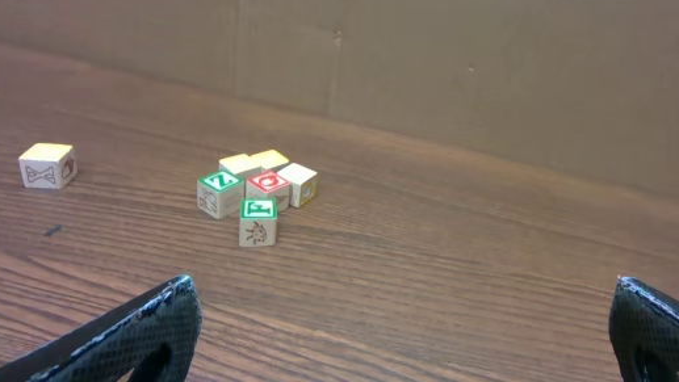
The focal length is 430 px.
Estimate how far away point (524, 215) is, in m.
0.499
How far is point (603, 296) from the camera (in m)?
0.397
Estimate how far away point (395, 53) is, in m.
0.598
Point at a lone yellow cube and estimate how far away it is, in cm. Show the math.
Position in the image: (47, 166)
Opposite edges: (47, 143), (47, 188)
Span in the image = 188 − 143 = 45 px
Physical span ≈ 4.1 cm
Distance = focal length × physical span ÷ span in the image = 430 × 4.1 ÷ 45 = 39.2 cm
